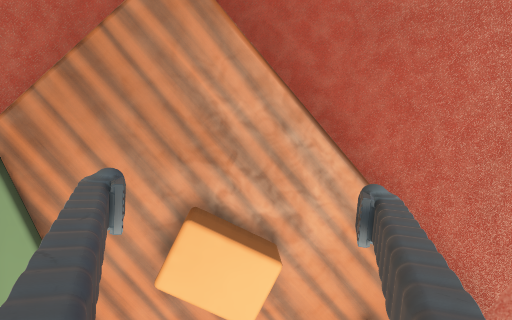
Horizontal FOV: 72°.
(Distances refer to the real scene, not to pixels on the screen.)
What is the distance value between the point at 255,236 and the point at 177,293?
0.130 m

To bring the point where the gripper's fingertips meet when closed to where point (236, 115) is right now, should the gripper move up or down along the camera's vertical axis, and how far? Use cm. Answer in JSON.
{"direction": "up", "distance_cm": 10.0}

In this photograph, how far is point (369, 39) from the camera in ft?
3.048

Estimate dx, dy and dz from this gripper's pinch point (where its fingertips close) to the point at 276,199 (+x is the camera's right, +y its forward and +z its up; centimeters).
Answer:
(4.1, 22.0, -2.1)

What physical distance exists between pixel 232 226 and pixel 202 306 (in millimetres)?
111

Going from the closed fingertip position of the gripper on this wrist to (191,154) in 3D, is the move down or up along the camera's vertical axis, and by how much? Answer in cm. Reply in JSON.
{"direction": "up", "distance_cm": 4.5}

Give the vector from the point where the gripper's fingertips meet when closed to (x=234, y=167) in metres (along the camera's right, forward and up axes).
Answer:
(-0.020, 0.212, 0.026)

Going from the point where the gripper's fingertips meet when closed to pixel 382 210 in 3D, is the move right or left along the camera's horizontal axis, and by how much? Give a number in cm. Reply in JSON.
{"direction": "right", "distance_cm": 9.7}

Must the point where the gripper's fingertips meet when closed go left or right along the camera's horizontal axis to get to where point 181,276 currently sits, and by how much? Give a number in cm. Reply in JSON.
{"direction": "left", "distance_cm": 8.3}

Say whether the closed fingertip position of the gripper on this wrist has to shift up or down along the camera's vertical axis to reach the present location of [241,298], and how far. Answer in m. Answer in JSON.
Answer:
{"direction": "down", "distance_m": 0.140}

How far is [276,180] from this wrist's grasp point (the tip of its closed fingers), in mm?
221

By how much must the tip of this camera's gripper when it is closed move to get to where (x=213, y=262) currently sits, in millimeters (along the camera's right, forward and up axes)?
(-42, 144, -92)

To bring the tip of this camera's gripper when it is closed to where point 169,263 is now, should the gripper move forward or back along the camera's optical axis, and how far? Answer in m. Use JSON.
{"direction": "forward", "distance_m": 0.142}

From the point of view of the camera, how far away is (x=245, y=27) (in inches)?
35.85

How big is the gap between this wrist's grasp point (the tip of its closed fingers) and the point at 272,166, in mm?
219

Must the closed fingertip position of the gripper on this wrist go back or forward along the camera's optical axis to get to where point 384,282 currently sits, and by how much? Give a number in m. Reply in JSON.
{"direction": "back", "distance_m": 0.123}

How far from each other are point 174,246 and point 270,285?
0.431 feet

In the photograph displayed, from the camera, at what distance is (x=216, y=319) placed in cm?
53.8

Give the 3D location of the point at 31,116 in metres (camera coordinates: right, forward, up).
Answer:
(-0.312, 0.491, 0.060)

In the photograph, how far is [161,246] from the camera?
52.1cm
